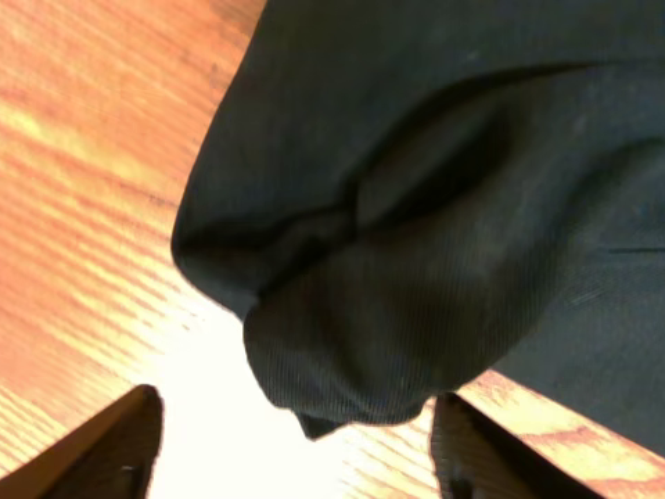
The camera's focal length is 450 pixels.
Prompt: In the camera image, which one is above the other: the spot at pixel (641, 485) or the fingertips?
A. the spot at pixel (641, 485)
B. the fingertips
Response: B.

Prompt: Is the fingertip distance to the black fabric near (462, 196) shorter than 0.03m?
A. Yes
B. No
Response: B.

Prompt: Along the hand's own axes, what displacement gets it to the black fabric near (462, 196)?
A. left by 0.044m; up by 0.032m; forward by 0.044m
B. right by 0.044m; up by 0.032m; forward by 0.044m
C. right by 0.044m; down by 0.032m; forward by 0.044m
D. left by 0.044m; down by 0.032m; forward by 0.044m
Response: B.

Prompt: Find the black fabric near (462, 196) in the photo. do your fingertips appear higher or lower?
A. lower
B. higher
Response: A.

